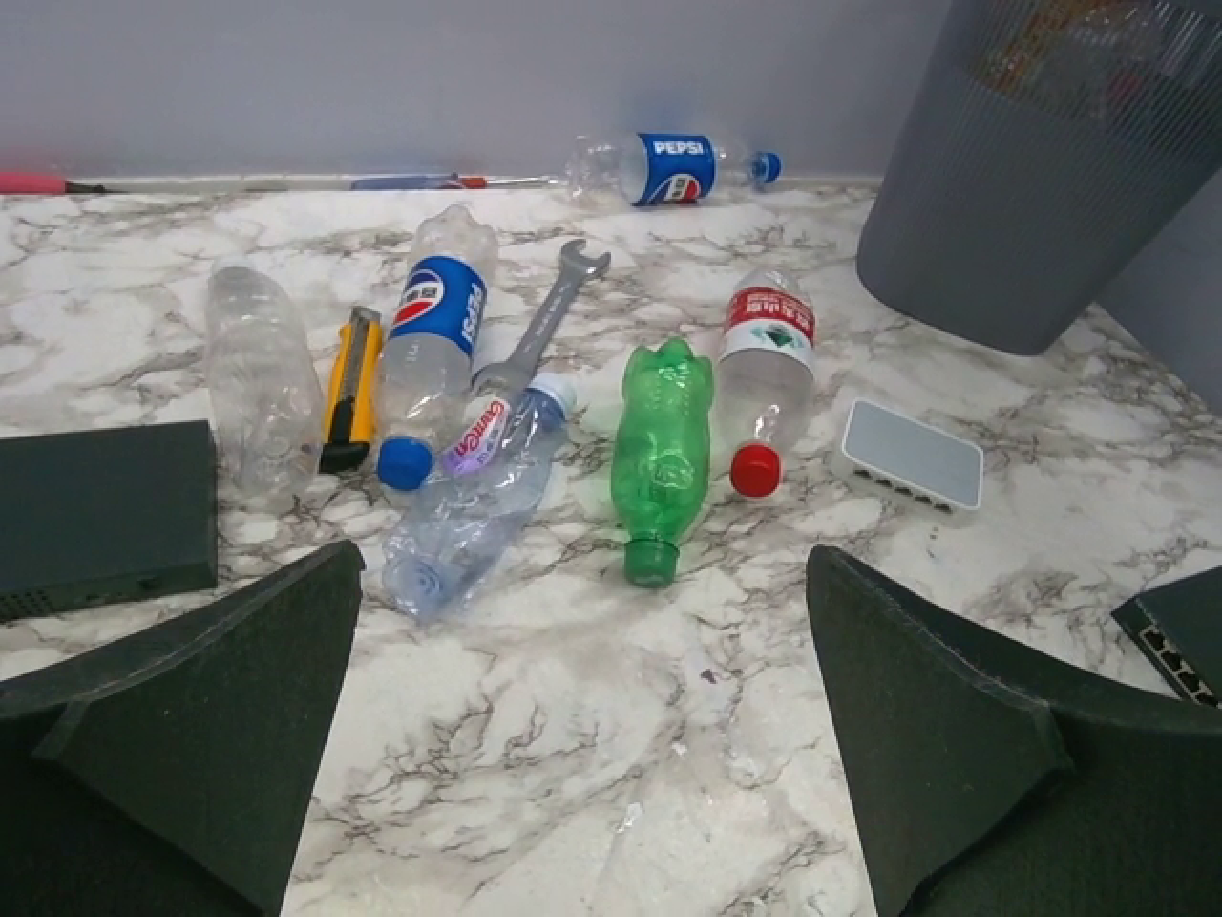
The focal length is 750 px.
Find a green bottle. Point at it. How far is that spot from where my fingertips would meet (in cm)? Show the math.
Where the fingertips would meet: pixel (583, 563), depth: about 14.9 cm
Green bottle: pixel (659, 467), depth: about 44.0 cm
Ahead = object depth - fingertip depth = 44.0 - 14.9 = 29.1 cm
Right of the fingertips: about 3.2 cm
Down from the fingertips: about -1.9 cm
Straight-line distance = sqrt(ahead^2 + right^2 + down^2) = sqrt(29.1^2 + 3.2^2 + (-1.9)^2) = 29.3 cm
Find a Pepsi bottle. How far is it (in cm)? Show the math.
Location: (646, 170)
Opposite edges: (674, 134), (674, 203)
Span in the image = 203 - 134 = 69 px
Actual span: about 6.1 cm
Depth = focal length * actual span / span in the image = 750 * 6.1 / 69 = 66.3 cm
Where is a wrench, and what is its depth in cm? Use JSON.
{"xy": [510, 373], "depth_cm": 53.1}
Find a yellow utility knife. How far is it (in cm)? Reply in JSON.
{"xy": [350, 400], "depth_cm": 47.2}
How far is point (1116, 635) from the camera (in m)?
0.494
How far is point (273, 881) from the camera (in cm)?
11.2
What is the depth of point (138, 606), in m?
0.379
